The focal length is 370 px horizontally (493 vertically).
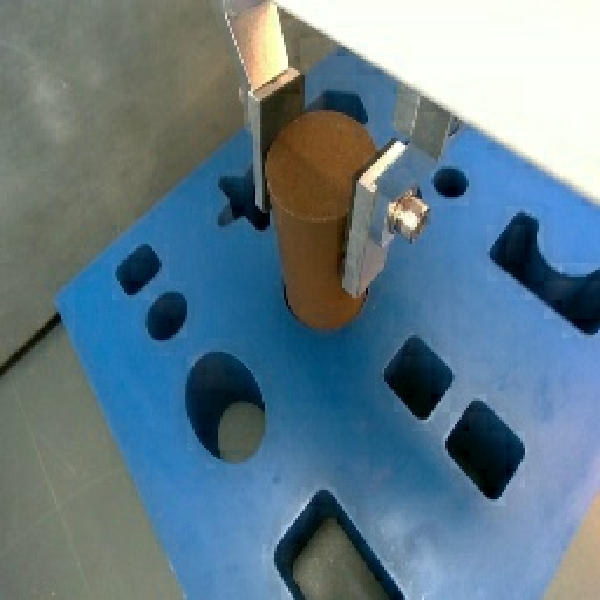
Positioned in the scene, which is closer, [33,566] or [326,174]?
[326,174]

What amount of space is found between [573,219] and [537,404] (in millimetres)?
82

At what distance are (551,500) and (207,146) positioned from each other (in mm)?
282

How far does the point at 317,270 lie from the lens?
0.477 ft

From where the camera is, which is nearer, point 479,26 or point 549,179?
point 479,26

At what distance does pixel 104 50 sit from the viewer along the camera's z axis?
0.266 metres

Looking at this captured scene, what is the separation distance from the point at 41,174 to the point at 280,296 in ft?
0.637

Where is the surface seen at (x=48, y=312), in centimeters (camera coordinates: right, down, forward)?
(-17.4, 0.5, 25.9)

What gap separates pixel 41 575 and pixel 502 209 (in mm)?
286

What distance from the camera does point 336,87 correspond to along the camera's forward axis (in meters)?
0.249

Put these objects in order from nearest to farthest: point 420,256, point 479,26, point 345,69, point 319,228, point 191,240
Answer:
1. point 479,26
2. point 319,228
3. point 420,256
4. point 191,240
5. point 345,69

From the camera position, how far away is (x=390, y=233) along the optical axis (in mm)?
121

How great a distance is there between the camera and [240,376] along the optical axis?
0.626 feet

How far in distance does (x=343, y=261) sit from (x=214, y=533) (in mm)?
96

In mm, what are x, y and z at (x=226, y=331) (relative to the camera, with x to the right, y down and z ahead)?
(-33, 11, 183)

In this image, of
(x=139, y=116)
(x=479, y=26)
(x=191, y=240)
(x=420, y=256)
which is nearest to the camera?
(x=479, y=26)

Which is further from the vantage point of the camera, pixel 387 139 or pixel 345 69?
pixel 345 69

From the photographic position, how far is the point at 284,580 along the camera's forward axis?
0.457ft

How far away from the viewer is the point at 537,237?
0.180 metres

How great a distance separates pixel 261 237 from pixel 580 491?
0.533ft

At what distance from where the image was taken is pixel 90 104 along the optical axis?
265mm

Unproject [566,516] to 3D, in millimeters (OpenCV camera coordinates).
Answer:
(98, 58, 131)

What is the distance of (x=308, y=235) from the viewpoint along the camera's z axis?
0.429ft
